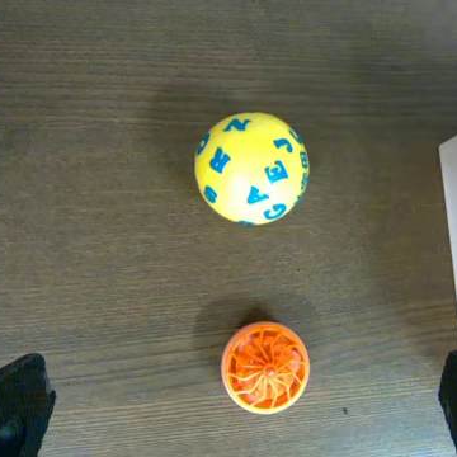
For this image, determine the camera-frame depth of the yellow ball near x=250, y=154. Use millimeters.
216 millimeters

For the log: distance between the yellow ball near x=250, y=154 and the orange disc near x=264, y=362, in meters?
0.117 meters

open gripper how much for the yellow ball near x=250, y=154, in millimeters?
62 millimeters

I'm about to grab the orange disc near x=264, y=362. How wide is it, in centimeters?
5.2 centimeters

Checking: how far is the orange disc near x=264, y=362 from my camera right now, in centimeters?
23.5 centimeters

